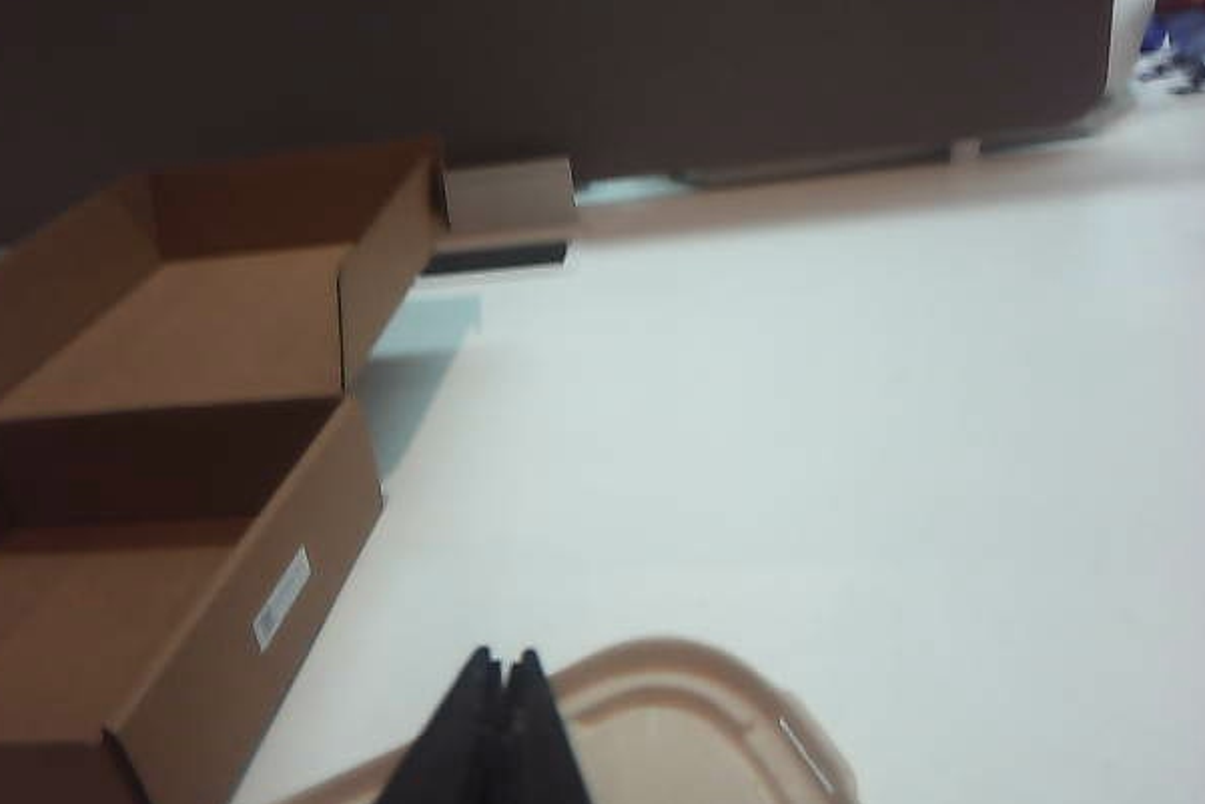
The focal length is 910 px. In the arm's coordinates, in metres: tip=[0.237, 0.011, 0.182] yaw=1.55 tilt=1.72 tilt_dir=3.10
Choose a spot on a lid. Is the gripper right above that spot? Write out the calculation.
Lid: at (682, 736)
Going straight down, the gripper lands: below the picture
Offset right in the picture: about 0.011 m
Offset up in the picture: about 0.143 m
Picture right, in the arm's axes = (cos(yaw), sin(yaw)) = (cos(1.55), sin(1.55)) = (0.021, 1.000)
Picture up, in the arm's axes = (-sin(yaw), cos(yaw)) = (-1.000, 0.021)
Move = offset right * picture right + offset up * picture up = 0.011 * (0.021, 1.000) + 0.143 * (-1.000, 0.021) = (-0.143, 0.014) m
New position = tip + move = (0.237, 0.011) + (-0.143, 0.014) = (0.094, 0.025) m
Length of the move = sqrt((-0.143)^2 + 0.014^2) = 0.144 m
Lined up (within 0.02 m)? 0.144 >= 0.02, so no
